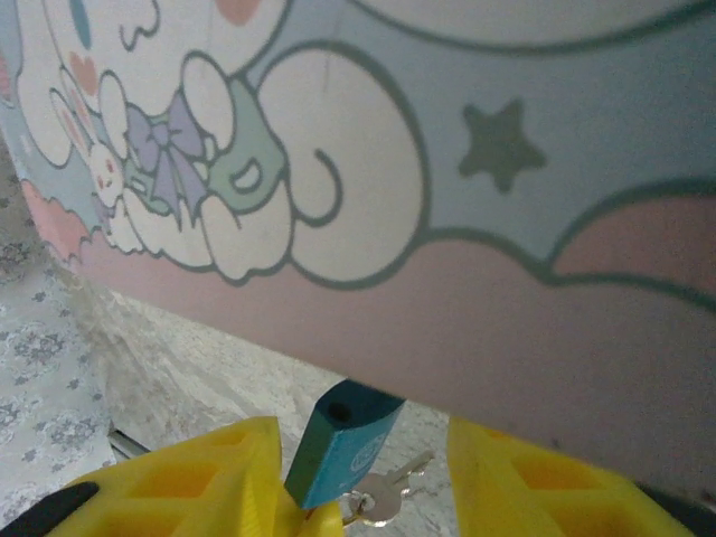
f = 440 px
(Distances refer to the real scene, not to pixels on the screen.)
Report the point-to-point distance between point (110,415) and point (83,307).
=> 18.8cm.
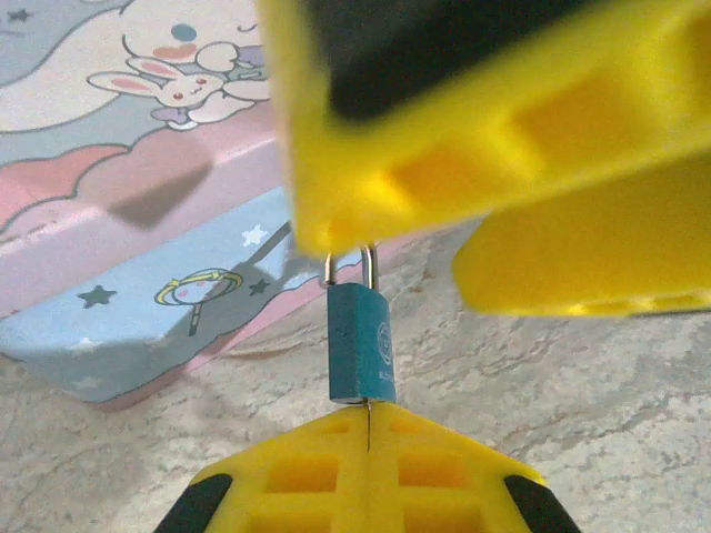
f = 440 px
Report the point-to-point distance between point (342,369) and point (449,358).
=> 6.0cm.
